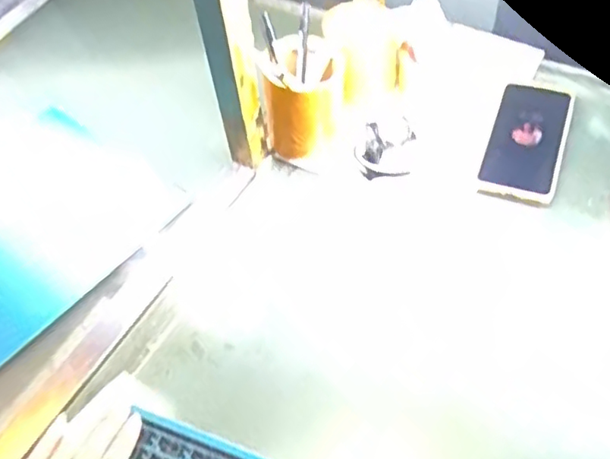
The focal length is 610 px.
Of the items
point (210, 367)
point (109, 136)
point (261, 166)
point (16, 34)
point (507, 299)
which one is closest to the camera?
point (210, 367)

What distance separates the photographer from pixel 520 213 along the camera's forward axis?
613mm

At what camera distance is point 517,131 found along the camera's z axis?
0.653m

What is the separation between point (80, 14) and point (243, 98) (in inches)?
23.04

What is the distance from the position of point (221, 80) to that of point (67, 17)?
56.6 centimetres

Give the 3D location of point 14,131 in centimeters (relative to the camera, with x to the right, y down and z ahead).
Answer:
(-53.0, -17.8, 110.6)

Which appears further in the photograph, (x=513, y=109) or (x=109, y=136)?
(x=109, y=136)

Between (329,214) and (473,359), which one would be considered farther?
(329,214)

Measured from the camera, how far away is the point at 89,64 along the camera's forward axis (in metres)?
1.074

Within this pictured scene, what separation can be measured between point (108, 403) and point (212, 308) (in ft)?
0.403

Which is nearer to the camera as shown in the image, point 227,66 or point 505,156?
point 227,66

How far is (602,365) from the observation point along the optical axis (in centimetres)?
54.3

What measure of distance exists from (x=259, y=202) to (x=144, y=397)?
0.235 metres

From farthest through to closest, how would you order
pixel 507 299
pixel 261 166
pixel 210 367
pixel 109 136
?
pixel 109 136 > pixel 261 166 > pixel 507 299 > pixel 210 367

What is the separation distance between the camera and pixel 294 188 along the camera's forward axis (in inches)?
26.03

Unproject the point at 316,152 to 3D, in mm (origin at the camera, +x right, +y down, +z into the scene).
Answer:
(13, -84, 659)

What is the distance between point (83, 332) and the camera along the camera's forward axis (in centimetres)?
56.2

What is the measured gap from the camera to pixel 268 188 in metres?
0.655

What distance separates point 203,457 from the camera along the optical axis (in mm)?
476

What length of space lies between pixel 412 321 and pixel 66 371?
0.324 meters

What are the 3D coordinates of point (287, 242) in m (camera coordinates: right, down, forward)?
(-0.018, 0.014, 0.631)

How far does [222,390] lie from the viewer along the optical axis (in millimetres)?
536

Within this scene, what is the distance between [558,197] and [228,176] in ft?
1.124
